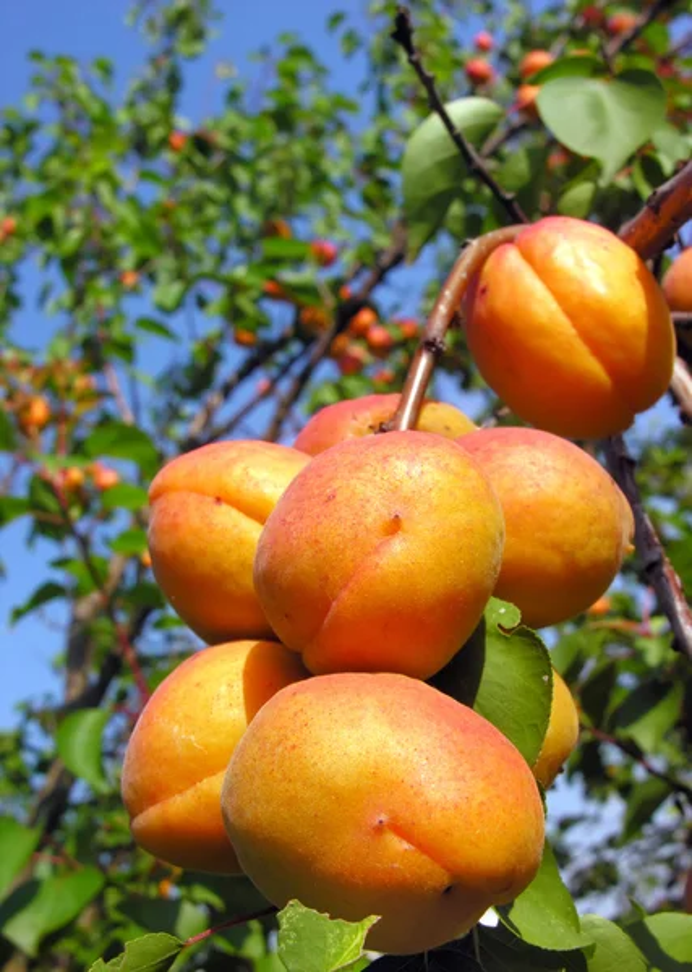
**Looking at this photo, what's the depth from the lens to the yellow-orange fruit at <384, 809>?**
22.4 centimetres

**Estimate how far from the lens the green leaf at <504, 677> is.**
25.7 centimetres

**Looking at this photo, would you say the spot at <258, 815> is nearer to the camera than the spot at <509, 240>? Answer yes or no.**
yes

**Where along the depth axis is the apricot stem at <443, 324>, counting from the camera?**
29.7 centimetres

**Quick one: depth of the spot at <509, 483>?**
27.6 centimetres

